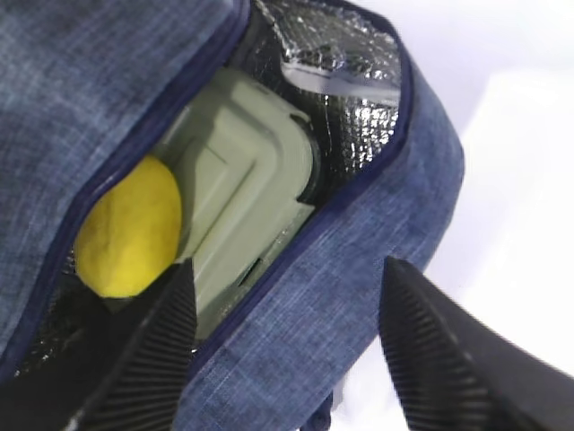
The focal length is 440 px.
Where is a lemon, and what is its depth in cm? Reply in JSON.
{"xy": [130, 228], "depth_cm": 19.4}
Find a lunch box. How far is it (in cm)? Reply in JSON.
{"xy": [241, 189], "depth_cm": 21.0}
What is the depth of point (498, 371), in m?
0.07
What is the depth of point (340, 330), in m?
0.17
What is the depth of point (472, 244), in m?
0.23
